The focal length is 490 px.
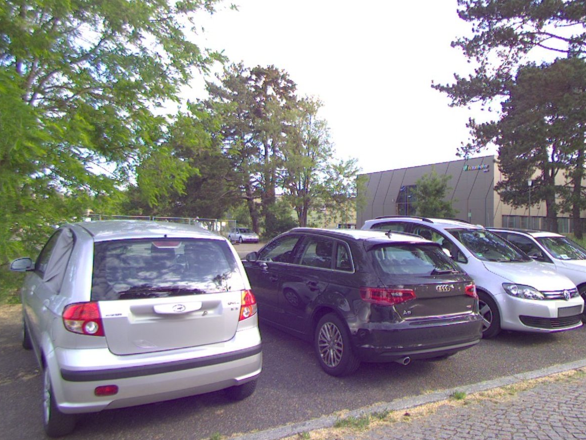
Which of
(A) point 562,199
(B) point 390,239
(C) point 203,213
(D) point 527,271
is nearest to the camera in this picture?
(B) point 390,239

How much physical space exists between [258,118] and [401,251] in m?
46.6

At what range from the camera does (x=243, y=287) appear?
159 inches

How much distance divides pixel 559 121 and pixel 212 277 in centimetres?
1580

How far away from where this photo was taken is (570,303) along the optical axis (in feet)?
21.7

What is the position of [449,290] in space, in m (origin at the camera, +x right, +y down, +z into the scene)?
(1.56, 0.67, 4.84)

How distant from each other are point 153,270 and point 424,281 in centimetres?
256

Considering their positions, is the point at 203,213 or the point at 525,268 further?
the point at 203,213

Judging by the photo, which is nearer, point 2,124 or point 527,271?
point 2,124

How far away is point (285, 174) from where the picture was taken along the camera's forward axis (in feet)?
158

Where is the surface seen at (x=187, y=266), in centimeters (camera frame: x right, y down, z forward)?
(-108, 47, 510)

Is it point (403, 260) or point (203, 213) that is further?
point (203, 213)

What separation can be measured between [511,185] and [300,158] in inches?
820

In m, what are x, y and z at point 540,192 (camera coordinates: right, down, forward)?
(21.52, -2.31, 41.93)

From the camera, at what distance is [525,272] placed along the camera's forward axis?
21.7 ft

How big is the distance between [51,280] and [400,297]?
3.05m

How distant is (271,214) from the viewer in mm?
48389

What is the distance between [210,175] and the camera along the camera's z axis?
46.9 meters

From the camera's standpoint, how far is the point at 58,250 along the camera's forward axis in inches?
154

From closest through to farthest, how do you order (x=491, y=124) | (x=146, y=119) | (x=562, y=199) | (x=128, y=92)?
1. (x=128, y=92)
2. (x=146, y=119)
3. (x=491, y=124)
4. (x=562, y=199)

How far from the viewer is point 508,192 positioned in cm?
4516

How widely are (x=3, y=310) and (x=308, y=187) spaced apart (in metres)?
39.4

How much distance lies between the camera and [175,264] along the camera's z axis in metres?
5.01
